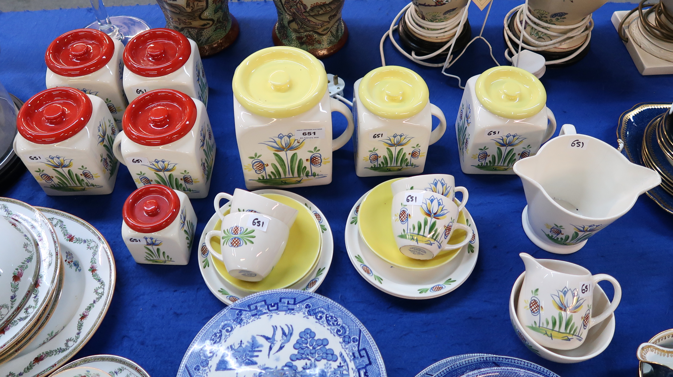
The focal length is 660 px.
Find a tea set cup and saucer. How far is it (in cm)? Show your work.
Location: (264, 244)
Edges: (198, 255), (330, 234)
Apparent size = √((330 - 198)² + (255 - 234)²) = 134 px
Physical size ≈ 17.4 cm
Distance = focal length × physical size / apparent size = 660 × 17.4 / 134 = 85.7 cm
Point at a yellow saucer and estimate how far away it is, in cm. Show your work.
Location: (291, 256)
Edges: (233, 285), (319, 226)
Apparent size = √((319 - 233)² + (285 - 226)²) = 104 px
Physical size ≈ 14.0 cm
Distance = focal length × physical size / apparent size = 660 × 14.0 / 104 = 88.8 cm
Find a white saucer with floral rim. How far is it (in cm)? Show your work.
Location: (304, 283)
Edges: (202, 275), (331, 240)
Apparent size = √((331 - 202)² + (275 - 240)²) = 134 px
Physical size ≈ 17.7 cm
Distance = focal length × physical size / apparent size = 660 × 17.7 / 134 = 87.2 cm
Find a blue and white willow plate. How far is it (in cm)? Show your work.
Location: (283, 339)
Edges: (192, 341), (371, 339)
Apparent size = √((371 - 192)² + (341 - 339)²) = 179 px
Physical size ≈ 19.9 cm
Distance = focal length × physical size / apparent size = 660 × 19.9 / 179 = 73.4 cm
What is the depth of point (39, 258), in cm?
81.0
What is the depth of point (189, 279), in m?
0.915
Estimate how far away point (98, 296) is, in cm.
86.4
